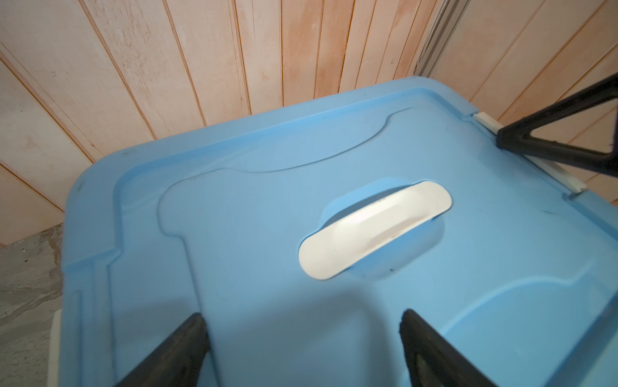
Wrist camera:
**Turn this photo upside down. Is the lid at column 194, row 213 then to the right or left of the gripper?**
right

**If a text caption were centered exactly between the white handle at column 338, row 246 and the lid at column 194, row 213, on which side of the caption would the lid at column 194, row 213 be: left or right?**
left

